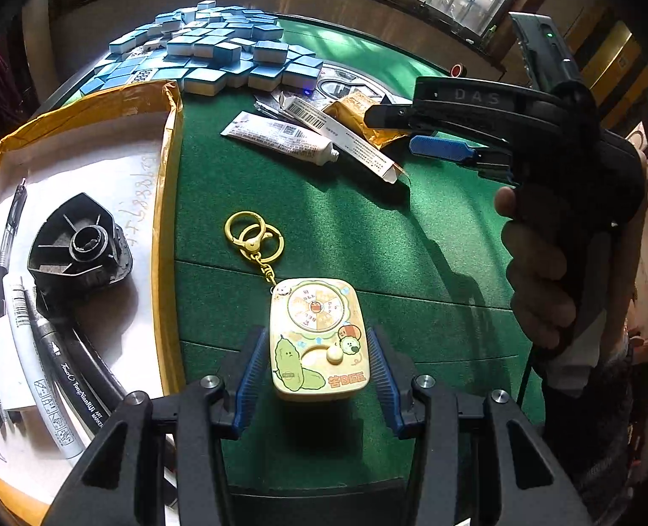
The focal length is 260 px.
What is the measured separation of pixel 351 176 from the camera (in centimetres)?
22.1

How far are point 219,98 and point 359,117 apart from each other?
5.89 inches

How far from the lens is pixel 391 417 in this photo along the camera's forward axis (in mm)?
72

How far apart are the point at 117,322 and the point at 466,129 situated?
21.8cm

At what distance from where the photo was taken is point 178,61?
21.2cm

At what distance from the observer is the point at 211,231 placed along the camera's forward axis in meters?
0.162

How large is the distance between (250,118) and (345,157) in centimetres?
9.7

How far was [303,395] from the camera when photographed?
0.335 ft

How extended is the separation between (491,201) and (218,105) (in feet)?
1.141

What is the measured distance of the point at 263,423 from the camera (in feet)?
0.408

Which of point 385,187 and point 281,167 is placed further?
point 385,187

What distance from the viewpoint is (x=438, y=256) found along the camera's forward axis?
213mm

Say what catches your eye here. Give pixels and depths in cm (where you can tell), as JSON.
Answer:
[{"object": "yellow keychain toy", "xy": [316, 338], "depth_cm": 11.6}, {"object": "open yellow-walled box", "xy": [171, 206]}, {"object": "green worktop", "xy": [414, 257], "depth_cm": 20.5}]

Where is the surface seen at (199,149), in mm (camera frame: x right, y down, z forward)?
(-105, -96, 187)

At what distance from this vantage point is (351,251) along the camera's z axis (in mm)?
188

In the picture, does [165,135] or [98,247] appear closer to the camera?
[98,247]

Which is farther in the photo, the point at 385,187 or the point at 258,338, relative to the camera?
the point at 385,187

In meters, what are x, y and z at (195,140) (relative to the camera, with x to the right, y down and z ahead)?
(-0.111, -0.108, 0.191)
